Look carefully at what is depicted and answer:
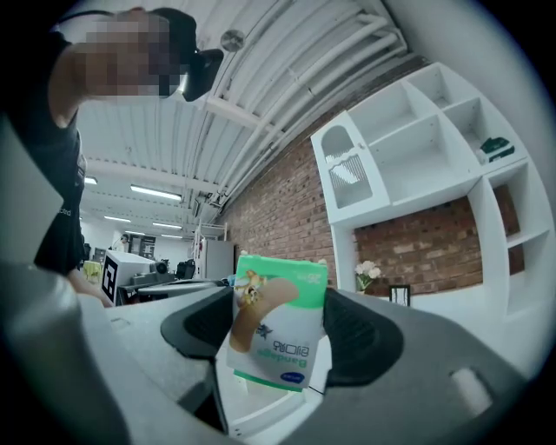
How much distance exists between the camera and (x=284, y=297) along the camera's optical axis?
0.085 metres

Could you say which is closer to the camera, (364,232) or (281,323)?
(281,323)

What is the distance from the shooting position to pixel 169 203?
3887mm

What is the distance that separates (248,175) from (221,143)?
0.745 meters

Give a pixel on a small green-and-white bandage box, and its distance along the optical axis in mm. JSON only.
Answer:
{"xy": [276, 330], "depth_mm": 76}

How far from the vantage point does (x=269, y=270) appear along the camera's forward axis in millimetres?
94

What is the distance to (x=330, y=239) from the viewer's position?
3.351ft

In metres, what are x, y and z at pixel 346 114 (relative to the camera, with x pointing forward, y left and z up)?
(0.645, -0.426, 0.683)

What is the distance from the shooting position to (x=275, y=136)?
63.27 inches

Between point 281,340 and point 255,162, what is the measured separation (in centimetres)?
224.6

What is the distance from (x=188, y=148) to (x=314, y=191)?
2413 millimetres

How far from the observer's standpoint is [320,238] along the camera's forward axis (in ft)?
3.630

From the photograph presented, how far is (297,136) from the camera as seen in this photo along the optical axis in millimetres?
1578

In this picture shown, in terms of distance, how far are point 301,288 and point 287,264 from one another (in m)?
0.019

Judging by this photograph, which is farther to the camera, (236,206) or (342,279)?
(236,206)

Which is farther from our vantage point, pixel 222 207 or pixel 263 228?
pixel 222 207

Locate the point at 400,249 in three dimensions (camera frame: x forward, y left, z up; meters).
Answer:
(0.616, -0.723, -0.167)

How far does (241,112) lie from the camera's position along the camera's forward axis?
145.7 cm
